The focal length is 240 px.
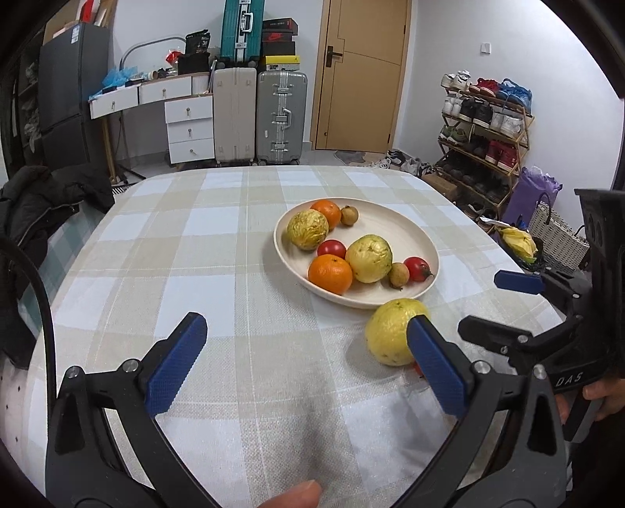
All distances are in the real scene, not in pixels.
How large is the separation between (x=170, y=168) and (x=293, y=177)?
7.148 ft

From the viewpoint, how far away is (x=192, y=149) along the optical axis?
6.062 ft

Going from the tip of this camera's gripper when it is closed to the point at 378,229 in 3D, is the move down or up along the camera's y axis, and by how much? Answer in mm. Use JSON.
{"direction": "up", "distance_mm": 60}

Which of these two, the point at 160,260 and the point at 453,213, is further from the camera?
the point at 453,213

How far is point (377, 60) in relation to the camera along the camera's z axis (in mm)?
2365

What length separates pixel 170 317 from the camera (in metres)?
0.218

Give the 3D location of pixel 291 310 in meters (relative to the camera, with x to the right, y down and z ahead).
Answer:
(-0.016, 0.069, 0.246)

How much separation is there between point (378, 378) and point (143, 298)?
0.266 meters

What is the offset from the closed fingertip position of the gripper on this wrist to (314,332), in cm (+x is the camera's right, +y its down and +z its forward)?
(0.8, 5.2, 9.7)

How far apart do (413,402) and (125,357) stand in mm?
277

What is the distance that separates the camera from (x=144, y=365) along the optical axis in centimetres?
6.5

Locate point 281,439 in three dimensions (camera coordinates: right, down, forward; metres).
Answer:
(-0.019, 0.151, 0.140)

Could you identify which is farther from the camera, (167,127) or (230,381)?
(167,127)

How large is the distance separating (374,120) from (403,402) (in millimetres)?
3451

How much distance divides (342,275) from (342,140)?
322.4 cm

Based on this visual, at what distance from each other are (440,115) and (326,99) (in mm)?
1452

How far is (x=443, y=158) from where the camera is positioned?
1.876 meters

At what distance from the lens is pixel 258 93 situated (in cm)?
171.0

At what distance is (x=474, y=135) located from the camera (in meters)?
1.485

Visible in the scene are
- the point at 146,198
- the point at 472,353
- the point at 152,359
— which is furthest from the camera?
the point at 146,198

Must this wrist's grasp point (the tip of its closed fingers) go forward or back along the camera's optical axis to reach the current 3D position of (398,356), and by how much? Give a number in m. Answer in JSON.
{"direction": "forward", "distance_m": 0.040}

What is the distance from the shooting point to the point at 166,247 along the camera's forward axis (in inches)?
12.01

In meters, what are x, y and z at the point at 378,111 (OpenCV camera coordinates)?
(0.992, -1.854, 2.854)

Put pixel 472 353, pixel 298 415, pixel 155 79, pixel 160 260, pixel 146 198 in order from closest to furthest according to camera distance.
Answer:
pixel 298 415 → pixel 472 353 → pixel 160 260 → pixel 146 198 → pixel 155 79

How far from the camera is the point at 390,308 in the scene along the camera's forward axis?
0.188m

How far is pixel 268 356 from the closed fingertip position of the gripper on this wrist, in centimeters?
10.3

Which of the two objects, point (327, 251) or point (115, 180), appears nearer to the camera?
point (327, 251)
